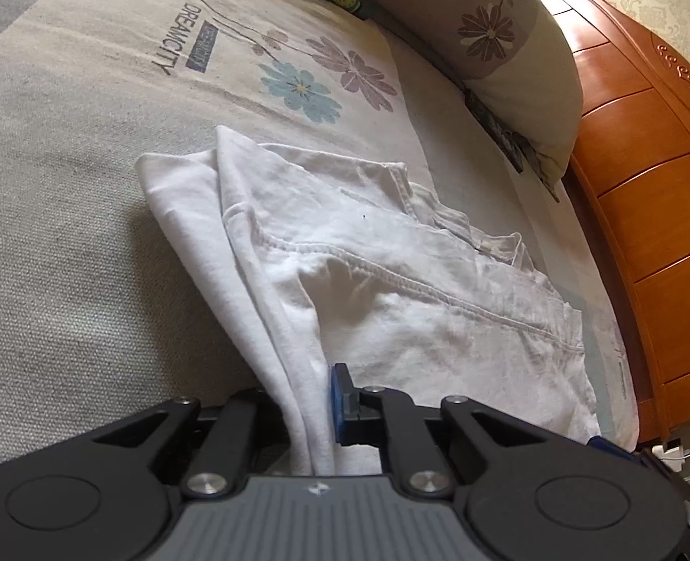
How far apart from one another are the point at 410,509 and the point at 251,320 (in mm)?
78

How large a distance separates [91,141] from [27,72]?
0.063 metres

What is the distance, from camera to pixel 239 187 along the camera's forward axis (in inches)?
5.90

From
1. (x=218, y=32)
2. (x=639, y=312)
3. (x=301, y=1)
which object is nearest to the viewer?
(x=218, y=32)

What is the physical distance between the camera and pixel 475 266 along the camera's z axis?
0.945 ft

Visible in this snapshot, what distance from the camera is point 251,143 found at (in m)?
0.175

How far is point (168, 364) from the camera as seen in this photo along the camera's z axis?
125 mm

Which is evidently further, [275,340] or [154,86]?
[154,86]

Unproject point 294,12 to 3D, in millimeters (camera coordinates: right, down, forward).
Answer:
(-48, -282, 323)

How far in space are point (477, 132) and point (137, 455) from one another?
0.574 metres

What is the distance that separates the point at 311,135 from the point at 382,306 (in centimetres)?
12.9

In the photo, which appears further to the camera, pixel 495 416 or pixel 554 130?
pixel 554 130

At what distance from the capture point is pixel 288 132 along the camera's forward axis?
0.229 meters

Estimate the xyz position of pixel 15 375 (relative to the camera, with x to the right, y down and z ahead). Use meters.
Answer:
(-0.106, 0.031, 0.085)

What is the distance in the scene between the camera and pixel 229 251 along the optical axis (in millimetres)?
129

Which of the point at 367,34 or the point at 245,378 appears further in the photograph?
the point at 367,34

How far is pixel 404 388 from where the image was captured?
7.09 inches

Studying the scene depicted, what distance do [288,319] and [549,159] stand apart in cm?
75.7

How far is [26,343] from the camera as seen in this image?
0.298 ft

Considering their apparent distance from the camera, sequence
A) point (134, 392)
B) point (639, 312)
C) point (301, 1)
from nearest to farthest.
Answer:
point (134, 392) → point (301, 1) → point (639, 312)

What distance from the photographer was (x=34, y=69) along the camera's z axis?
0.118 metres

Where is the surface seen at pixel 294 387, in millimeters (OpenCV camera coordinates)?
(-15, 32, 111)

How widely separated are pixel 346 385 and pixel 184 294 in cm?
7.3
